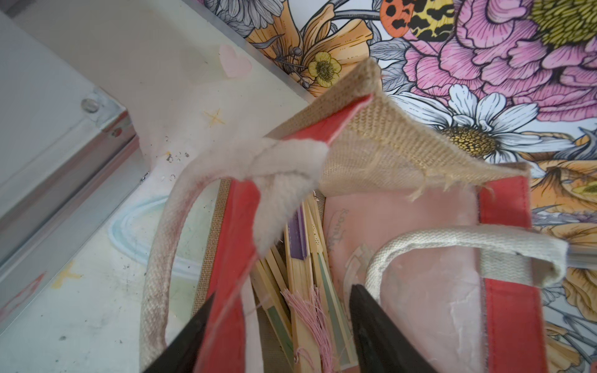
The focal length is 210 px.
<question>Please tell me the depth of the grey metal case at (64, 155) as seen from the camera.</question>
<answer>9.8 cm</answer>
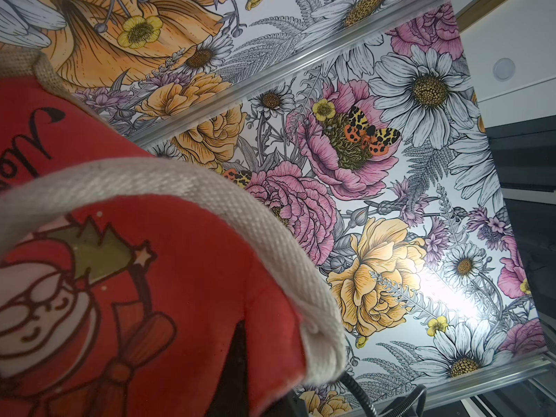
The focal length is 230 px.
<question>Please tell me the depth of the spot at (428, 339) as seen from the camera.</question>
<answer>80.9 cm</answer>
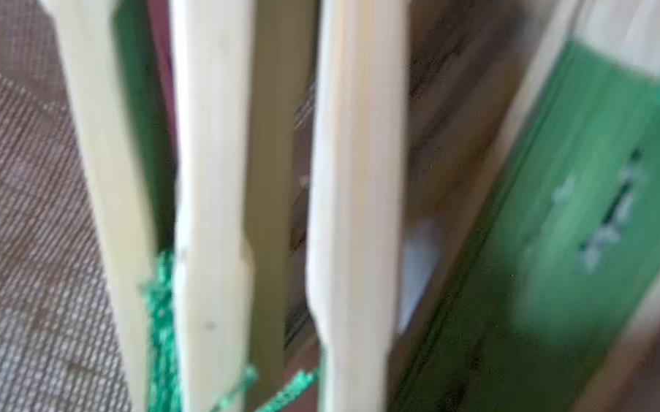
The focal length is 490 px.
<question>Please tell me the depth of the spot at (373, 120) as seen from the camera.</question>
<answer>6.0 cm</answer>
